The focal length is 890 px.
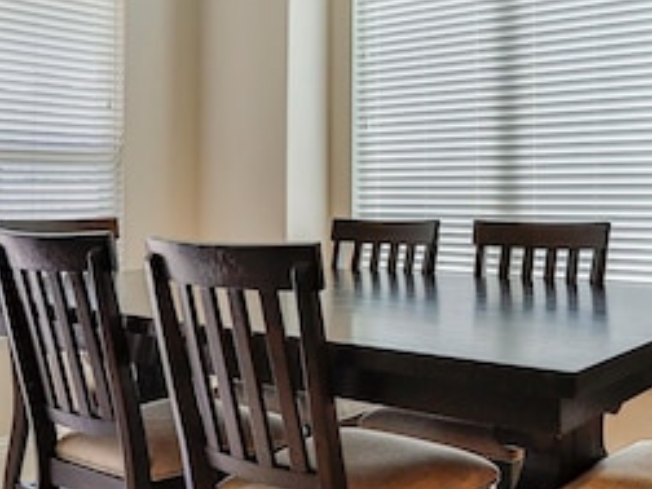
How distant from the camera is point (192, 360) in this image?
1742 millimetres

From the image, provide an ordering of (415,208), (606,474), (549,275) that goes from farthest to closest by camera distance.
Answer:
(415,208) > (549,275) > (606,474)

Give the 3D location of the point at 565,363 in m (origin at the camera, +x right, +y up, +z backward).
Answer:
(0.37, -0.18, -1.34)

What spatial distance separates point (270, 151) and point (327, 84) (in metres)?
0.45

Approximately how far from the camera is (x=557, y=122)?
364 cm

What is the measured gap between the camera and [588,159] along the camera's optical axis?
139 inches

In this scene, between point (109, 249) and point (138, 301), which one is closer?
point (109, 249)

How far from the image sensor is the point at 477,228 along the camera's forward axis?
292 centimetres

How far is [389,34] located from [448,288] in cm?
208

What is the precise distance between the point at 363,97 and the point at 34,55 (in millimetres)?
1474

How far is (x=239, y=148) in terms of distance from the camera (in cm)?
456

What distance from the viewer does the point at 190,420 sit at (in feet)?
5.79

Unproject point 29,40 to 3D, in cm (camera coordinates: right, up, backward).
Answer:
(-127, 90, -413)

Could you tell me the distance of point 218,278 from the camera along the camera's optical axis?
61.8 inches

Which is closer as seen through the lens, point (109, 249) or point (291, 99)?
point (109, 249)

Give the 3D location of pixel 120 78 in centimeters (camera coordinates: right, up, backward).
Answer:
(-96, 80, -444)

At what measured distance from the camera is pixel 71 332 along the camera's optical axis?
2.01 metres

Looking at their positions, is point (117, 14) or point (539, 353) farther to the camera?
point (117, 14)

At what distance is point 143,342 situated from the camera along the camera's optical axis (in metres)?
2.38

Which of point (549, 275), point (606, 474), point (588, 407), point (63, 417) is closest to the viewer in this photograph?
point (588, 407)

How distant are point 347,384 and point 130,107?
3.17m

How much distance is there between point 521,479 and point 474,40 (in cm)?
262

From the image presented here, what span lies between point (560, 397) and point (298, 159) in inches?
127
